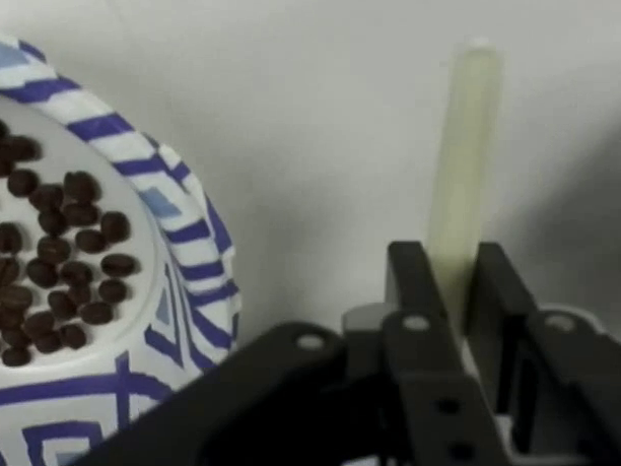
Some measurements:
- camera proximity point [51, 434] vs the narrow pale yellowish utensil seen at [466, 132]: The narrow pale yellowish utensil seen at [466, 132].
- depth excess of point [279, 260] over point [114, 40]: 3 centimetres.
- point [551, 214] camera range: 23 centimetres.
- true distance point [279, 260] to the narrow pale yellowish utensil seen at [466, 132]: 10 centimetres.
